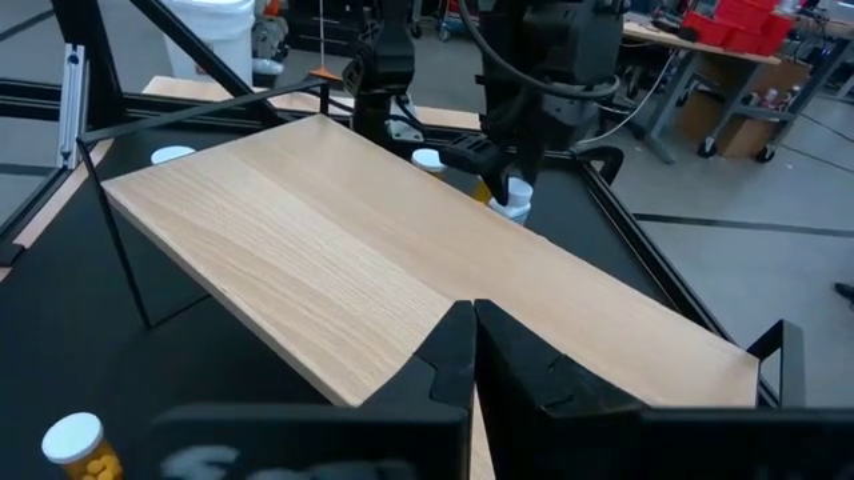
**From the camera's view, would pushing the white cap at pixel x=72, y=438 on its left side make it slide toward the white bottle at pixel x=517, y=206? Format: JSON**
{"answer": "yes"}

**Which of right or left would make the claim 'the white bottle at pixel x=517, y=206 isn't on the gripper's ___' the truth, judging by the camera view? Format: JSON**
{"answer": "left"}

**Pulling the white cap at pixel x=72, y=438 to centre it in the picture: is the leading edge its left or right side? Format: JSON**
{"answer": "right"}

**If the photo were a map with north at the top, would the white bottle at pixel x=517, y=206 be south of the white cap at pixel x=72, y=438? Format: JSON**
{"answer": "no"}

